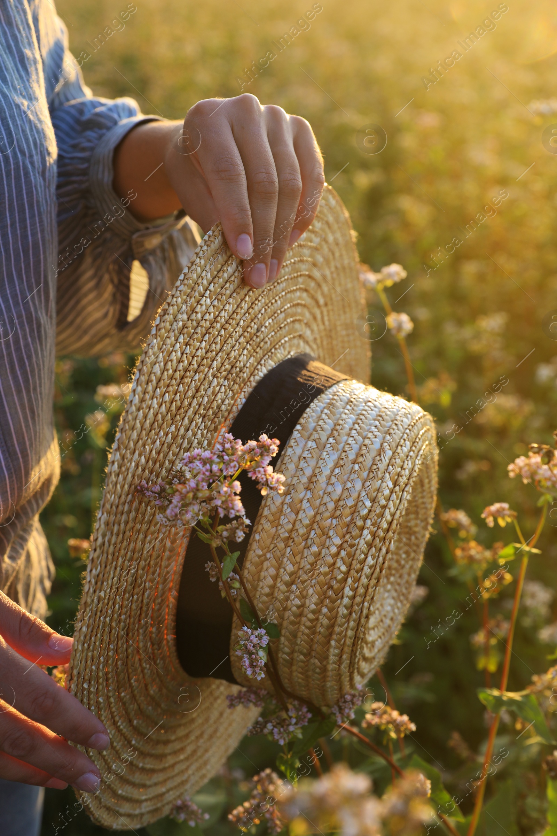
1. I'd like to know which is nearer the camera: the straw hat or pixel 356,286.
In this photo, of the straw hat and pixel 356,286, the one closer to the camera is the straw hat.
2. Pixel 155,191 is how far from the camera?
The camera sees pixel 155,191 at a depth of 51.5 centimetres.
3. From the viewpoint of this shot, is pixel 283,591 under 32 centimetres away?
no
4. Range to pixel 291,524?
Seen from the camera, pixel 291,524 lies at a depth of 42.9 centimetres.
